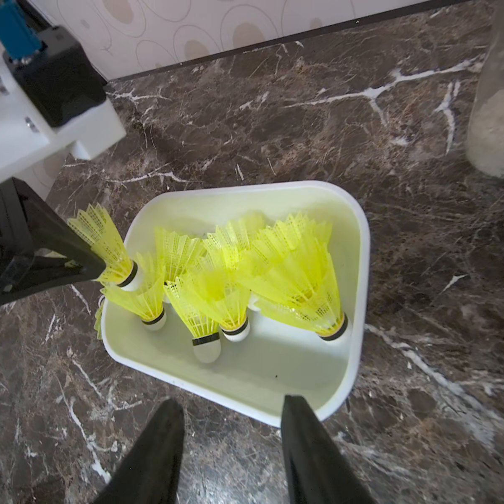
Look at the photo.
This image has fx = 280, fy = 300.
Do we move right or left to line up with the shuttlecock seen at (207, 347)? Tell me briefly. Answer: Left, I think.
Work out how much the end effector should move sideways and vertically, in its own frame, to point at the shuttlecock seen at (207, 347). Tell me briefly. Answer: Shift 0.025 meters to the left and 0.106 meters down.
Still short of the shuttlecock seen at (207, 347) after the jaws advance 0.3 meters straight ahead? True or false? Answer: false
